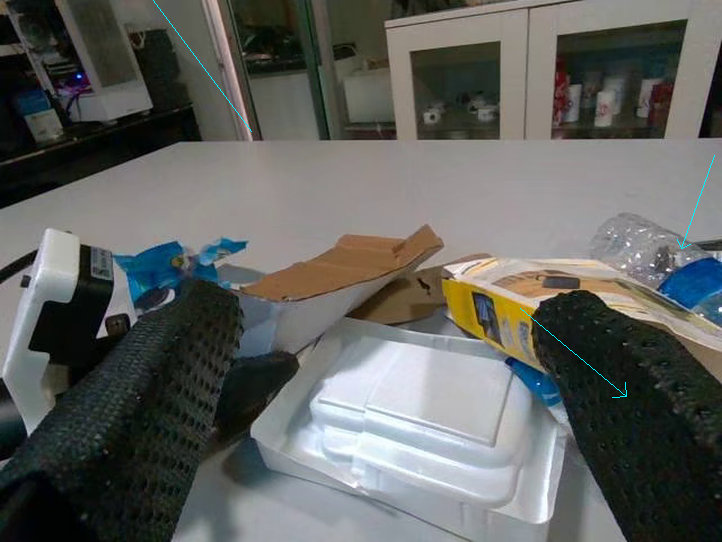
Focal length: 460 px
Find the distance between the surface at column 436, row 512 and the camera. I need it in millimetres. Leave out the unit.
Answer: 191
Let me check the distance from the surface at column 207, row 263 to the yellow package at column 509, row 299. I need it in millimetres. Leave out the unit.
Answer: 293
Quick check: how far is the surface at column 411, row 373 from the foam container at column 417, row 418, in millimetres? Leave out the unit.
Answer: 32
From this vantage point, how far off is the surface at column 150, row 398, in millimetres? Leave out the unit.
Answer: 62
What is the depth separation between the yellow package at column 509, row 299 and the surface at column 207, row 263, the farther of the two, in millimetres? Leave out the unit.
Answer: 207
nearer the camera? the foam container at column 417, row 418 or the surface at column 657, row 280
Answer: foam container at column 417, row 418
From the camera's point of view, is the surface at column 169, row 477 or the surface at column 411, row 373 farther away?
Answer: surface at column 411, row 373
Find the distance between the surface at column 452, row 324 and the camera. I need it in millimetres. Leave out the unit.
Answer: 312
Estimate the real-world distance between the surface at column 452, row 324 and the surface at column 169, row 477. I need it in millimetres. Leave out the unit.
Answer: 261
